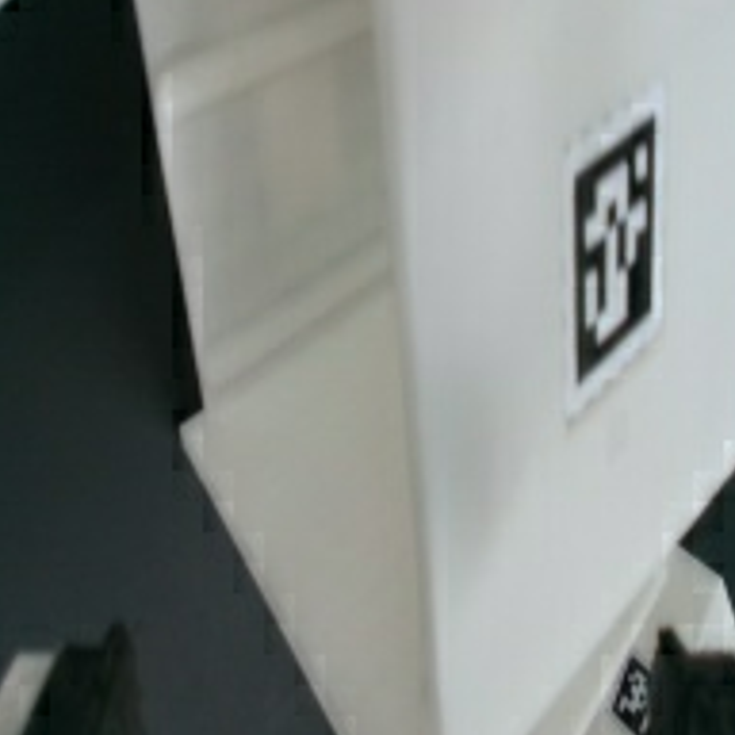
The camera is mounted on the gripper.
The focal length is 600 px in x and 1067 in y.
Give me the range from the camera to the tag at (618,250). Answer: Estimated at 3.9 inches.
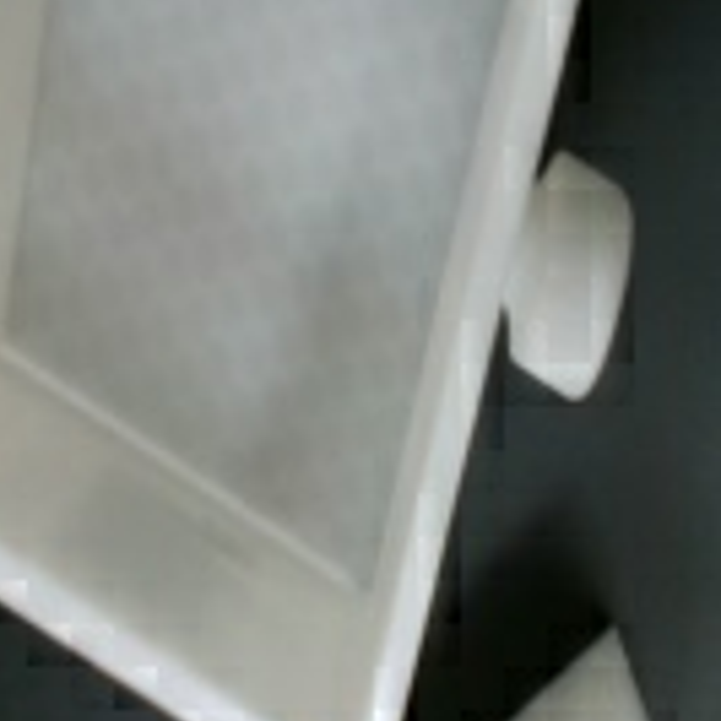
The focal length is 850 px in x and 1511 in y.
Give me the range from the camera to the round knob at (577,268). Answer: Estimated at 5.0 inches.
